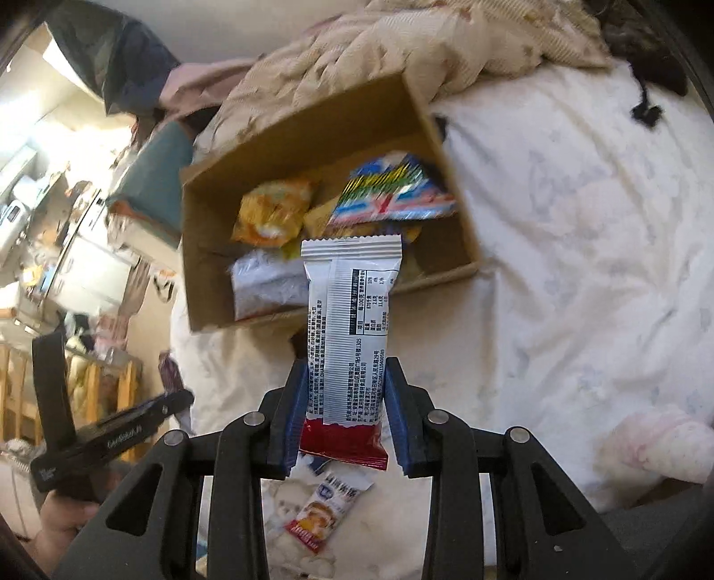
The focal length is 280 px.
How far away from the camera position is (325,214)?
0.28 meters

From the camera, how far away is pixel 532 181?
8.87 inches

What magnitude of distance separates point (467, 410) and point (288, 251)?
0.767 ft

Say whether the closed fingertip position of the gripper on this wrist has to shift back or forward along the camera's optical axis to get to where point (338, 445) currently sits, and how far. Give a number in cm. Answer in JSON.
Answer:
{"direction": "back", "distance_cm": 1.8}

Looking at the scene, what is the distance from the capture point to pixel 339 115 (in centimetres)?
22.6

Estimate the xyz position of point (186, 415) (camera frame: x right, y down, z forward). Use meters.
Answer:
(-0.152, 0.113, 0.213)

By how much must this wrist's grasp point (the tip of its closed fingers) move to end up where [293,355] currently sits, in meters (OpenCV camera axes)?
(-0.058, 0.028, 0.162)

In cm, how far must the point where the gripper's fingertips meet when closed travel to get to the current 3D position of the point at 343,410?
2.4

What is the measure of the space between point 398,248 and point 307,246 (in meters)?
0.04

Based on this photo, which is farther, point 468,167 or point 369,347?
point 468,167

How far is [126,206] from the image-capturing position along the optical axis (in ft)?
1.50

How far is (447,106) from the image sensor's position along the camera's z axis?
33.5cm

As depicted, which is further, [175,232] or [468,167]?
[175,232]

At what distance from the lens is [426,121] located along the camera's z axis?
0.552 ft

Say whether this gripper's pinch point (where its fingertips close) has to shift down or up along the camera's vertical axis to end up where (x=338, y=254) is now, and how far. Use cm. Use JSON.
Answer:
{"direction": "up", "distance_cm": 5.4}

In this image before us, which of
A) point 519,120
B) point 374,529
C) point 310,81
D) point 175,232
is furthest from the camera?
point 175,232

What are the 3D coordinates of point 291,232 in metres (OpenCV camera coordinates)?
(-0.057, -0.068, 0.282)

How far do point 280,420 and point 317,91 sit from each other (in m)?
0.57

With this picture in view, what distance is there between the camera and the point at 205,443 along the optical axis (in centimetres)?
6.8

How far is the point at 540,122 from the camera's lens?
0.24 m

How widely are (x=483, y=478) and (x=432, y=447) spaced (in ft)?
0.49

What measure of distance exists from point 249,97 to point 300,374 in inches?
29.96

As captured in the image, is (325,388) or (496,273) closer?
(325,388)

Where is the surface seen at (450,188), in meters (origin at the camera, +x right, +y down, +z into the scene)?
(0.080, -0.083, 0.187)

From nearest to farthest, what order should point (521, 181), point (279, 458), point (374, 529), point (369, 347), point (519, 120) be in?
point (279, 458), point (369, 347), point (374, 529), point (521, 181), point (519, 120)

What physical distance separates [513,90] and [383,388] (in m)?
0.49

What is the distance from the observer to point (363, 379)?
0.353 ft
